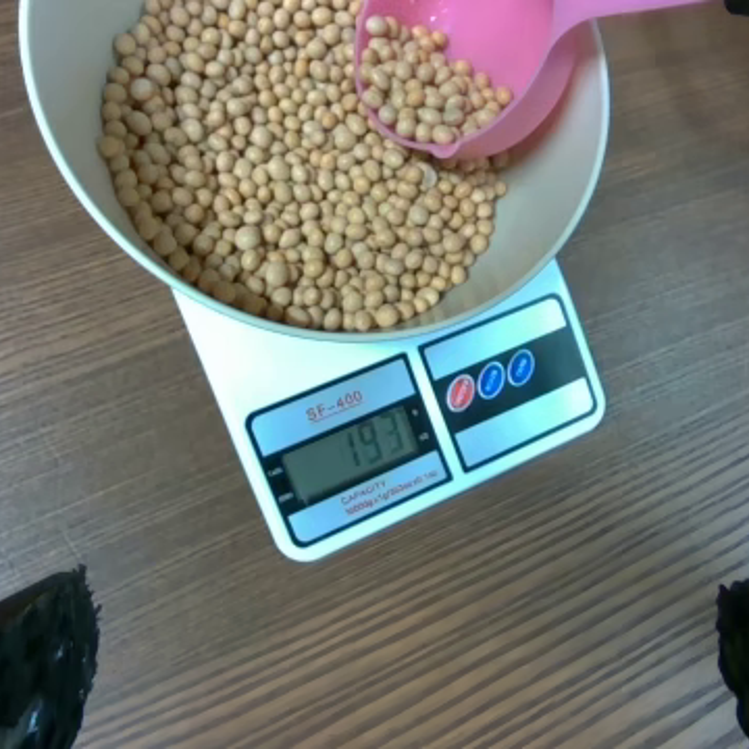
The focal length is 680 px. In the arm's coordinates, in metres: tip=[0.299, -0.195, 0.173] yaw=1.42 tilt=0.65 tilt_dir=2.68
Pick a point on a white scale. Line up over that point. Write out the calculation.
White scale: pixel (373, 425)
Spot straight below the gripper: (321, 529)
Error right in the image ≈ 0.018 m
Error up in the image ≈ 0.039 m
Image right, in the arm's axes = (cos(yaw), sin(yaw)) = (cos(1.42), sin(1.42)) = (0.150, 0.989)
Image up, in the arm's axes = (-sin(yaw), cos(yaw)) = (-0.989, 0.150)
Move = error right · image right + error up · image up = 0.018 · (0.150, 0.989) + 0.039 · (-0.989, 0.150) = (-0.036, 0.024) m
Target = tip + move = (0.299, -0.195) + (-0.036, 0.024) = (0.263, -0.171) m
Length of the move = √((-0.036)² + 0.024²) = 0.043 m
Lined up before the move (within 0.02 m)? 0.043 ≥ 0.02, so no
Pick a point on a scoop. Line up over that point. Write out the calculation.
Scoop: pixel (508, 34)
Spot straight below the gripper: (321, 529)
Error right in the image ≈ 0.055 m
Error up in the image ≈ 0.173 m
Image right, in the arm's axes = (cos(yaw), sin(yaw)) = (cos(1.42), sin(1.42)) = (0.150, 0.989)
Image up, in the arm's axes = (-sin(yaw), cos(yaw)) = (-0.989, 0.150)
Move = error right · image right + error up · image up = 0.055 · (0.150, 0.989) + 0.173 · (-0.989, 0.150) = (-0.163, 0.080) m
Target = tip + move = (0.299, -0.195) + (-0.163, 0.080) = (0.136, -0.115) m
Length of the move = √((-0.163)² + 0.080²) = 0.182 m
Lined up before the move (within 0.02 m)? 0.182 ≥ 0.02, so no
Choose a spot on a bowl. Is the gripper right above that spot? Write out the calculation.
Bowl: pixel (50, 55)
Spot straight below the gripper: (321, 529)
Error right in the image ≈ -0.082 m
Error up in the image ≈ 0.129 m
Image right, in the arm's axes = (cos(yaw), sin(yaw)) = (cos(1.42), sin(1.42)) = (0.150, 0.989)
Image up, in the arm's axes = (-sin(yaw), cos(yaw)) = (-0.989, 0.150)
Move = error right · image right + error up · image up = -0.082 · (0.150, 0.989) + 0.129 · (-0.989, 0.150) = (-0.140, -0.062) m
Target = tip + move = (0.299, -0.195) + (-0.140, -0.062) = (0.159, -0.257) m
Length of the move = √((-0.140)² + (-0.062)²) = 0.153 m
Lined up (within 0.02 m)? 0.153 ≥ 0.02, so no
